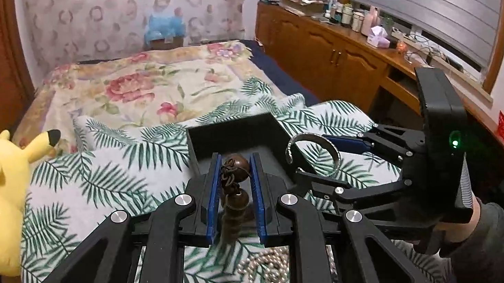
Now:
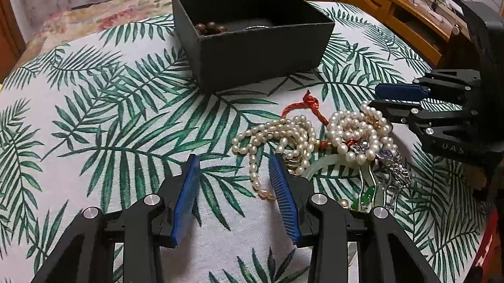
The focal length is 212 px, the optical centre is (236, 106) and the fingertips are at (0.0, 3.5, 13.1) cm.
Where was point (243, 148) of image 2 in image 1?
[244, 270]
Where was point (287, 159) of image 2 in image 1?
[272, 278]
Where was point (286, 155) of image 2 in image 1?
[272, 275]
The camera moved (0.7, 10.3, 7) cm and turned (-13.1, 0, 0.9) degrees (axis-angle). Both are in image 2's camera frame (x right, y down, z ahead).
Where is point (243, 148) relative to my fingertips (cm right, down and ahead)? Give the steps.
In image 1: (244, 270)
Lens distortion: too large to triangulate
Estimated depth ≈ 14.3 cm
Right of the camera = (x - centre x) * depth / focal length = (243 - 236) * 14.3 / 212 = 0.5 cm
Down from the camera = (y - centre y) * depth / focal length = (148 - 106) * 14.3 / 212 = 2.8 cm
From the fingertips = (right, down, depth) - fingertips = (0.5, 2.8, 14.3) - (0.0, 3.5, 13.1) = (0.5, -0.7, 1.2) cm
If I closed now, would that point be between the fingertips? maybe
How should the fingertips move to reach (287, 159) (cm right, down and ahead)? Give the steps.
In image 1: (272, 278)
Lens distortion: too large to triangulate
Estimated depth ≈ 13.6 cm
Right of the camera ≈ 3.4 cm
Down from the camera ≈ 3.6 cm
From the fingertips = (right, down, depth) - fingertips = (3.4, 3.6, 13.6) - (0.0, 3.5, 13.1) = (3.4, 0.1, 0.5) cm
If I closed now, would that point be between the fingertips? maybe
